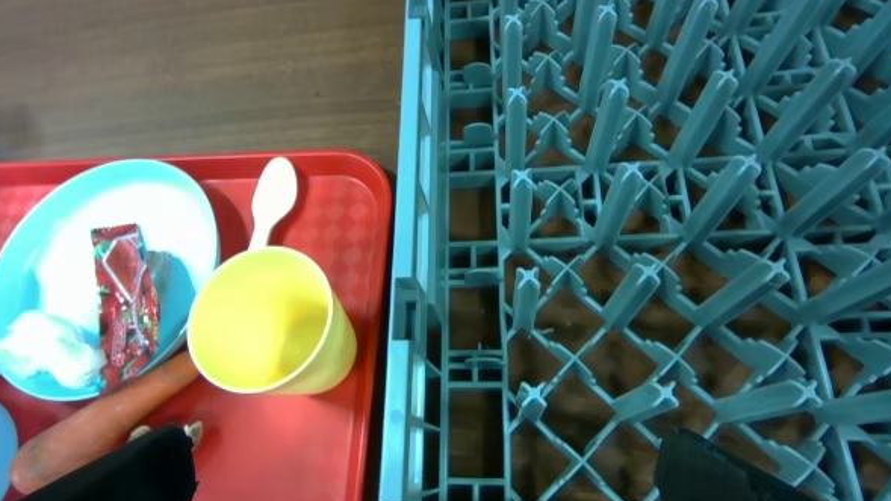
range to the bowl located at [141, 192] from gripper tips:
379 mm
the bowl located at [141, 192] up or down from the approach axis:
down
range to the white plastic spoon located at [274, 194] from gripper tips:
300 mm
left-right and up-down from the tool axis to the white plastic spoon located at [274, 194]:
111 mm to the left, 28 mm down
